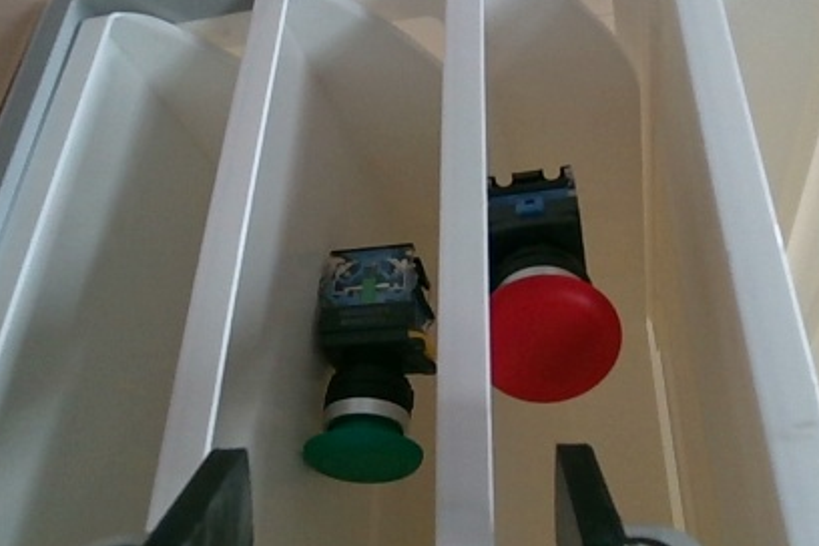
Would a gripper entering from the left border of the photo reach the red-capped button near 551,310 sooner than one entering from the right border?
no
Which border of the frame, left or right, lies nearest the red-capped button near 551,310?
right
